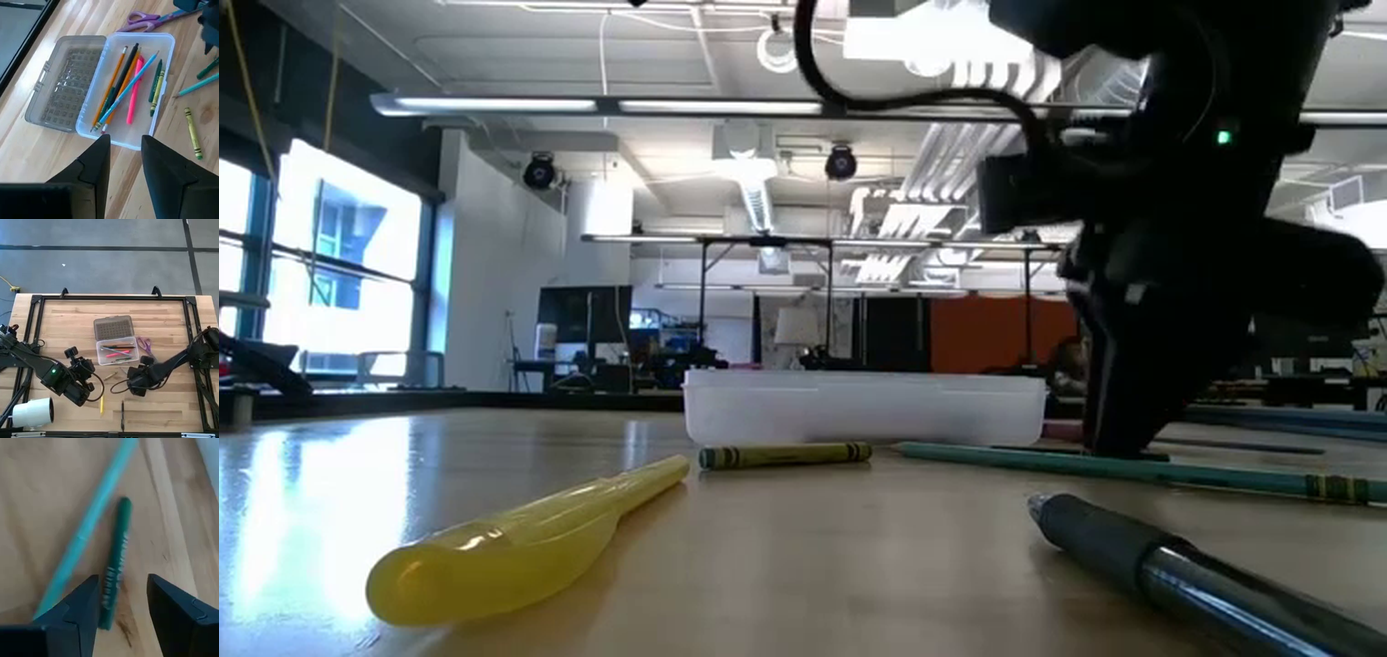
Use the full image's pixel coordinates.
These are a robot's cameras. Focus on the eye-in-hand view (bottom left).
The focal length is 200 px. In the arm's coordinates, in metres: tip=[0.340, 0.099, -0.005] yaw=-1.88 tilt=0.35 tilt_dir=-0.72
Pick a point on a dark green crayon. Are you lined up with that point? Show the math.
Dark green crayon: at (115, 559)
Going straight down, the gripper lands at: (122, 580)
Error right in the image ~ -0.005 m
Error up in the image ~ 0.012 m
Image right, in the arm's axes = (cos(yaw), sin(yaw)) = (cos(-1.88), sin(-1.88)) = (-0.304, -0.953)
Image up, in the arm's axes = (-sin(yaw), cos(yaw)) = (0.953, -0.304)
Move = error right * image right + error up * image up = -0.005 * (-0.304, -0.953) + 0.012 * (0.953, -0.304) = (0.013, 0.001) m
Target = tip + move = (0.340, 0.099) + (0.013, 0.001) = (0.353, 0.100) m
Length of the move = sqrt(0.013**2 + 0.001**2) = 0.013 m
Lined up (within 0.02 m)? 0.013 < 0.02, so yes
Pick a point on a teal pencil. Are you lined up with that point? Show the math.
Teal pencil: at (82, 529)
Going straight down, the gripper lands at: (122, 580)
Error right in the image ~ -0.023 m
Error up in the image ~ 0.028 m
Image right, in the arm's axes = (cos(yaw), sin(yaw)) = (cos(-1.88), sin(-1.88)) = (-0.304, -0.953)
Image up, in the arm's axes = (-sin(yaw), cos(yaw)) = (0.953, -0.304)
Move = error right * image right + error up * image up = -0.023 * (-0.304, -0.953) + 0.028 * (0.953, -0.304) = (0.034, 0.013) m
Target = tip + move = (0.340, 0.099) + (0.034, 0.013) = (0.374, 0.112) m
Length of the move = sqrt(0.034**2 + 0.013**2) = 0.036 m
Lined up (within 0.02 m)? 0.036 >= 0.02, so no
